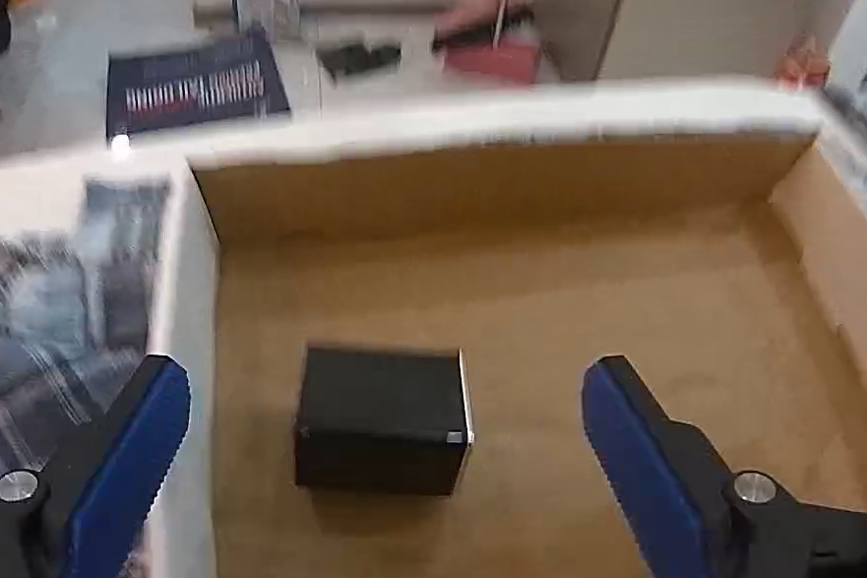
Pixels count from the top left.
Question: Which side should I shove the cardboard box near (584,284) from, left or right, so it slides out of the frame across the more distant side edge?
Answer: Right

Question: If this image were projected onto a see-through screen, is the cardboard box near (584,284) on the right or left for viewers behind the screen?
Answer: Left

